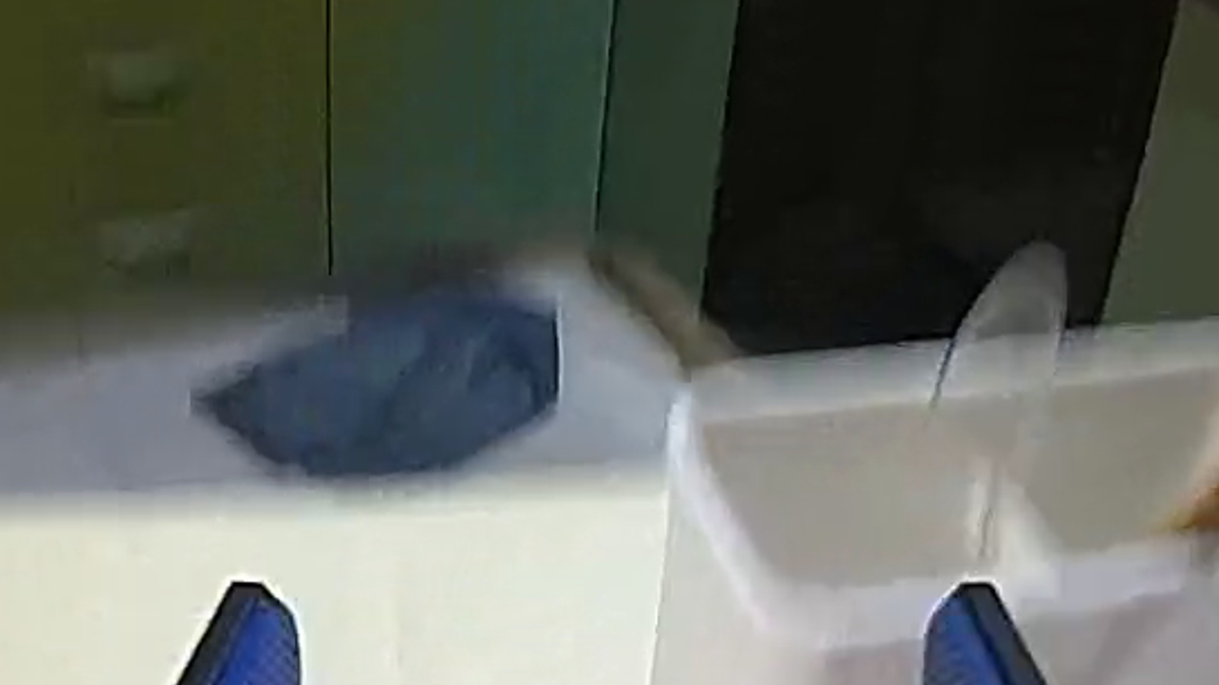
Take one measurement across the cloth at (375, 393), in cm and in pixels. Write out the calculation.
Real size: about 46.1 cm
Edge pixels: (219, 424), (557, 358)
Size in the image = sqrt((557 - 219)^2 + (424 - 358)^2) = 344 px
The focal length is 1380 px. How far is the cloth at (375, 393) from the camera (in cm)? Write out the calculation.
Depth = focal length * real size / size in the image = 1380 * 46.1 / 344 = 184.9 cm
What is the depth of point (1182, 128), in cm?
104.7
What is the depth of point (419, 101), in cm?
178.7
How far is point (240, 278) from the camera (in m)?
1.788
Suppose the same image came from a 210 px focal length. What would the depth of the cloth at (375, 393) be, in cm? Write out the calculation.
Depth = focal length * real size / size in the image = 210 * 46.1 / 344 = 28.1 cm
